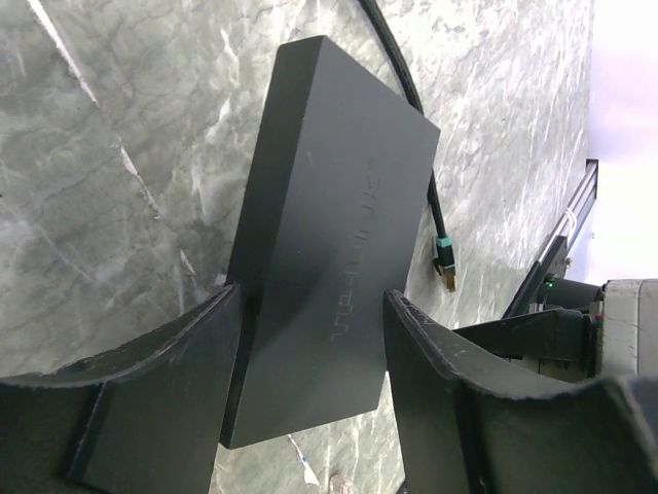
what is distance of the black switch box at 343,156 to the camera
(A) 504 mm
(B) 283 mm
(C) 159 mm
C
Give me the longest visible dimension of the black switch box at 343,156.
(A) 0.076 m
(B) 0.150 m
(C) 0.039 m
B
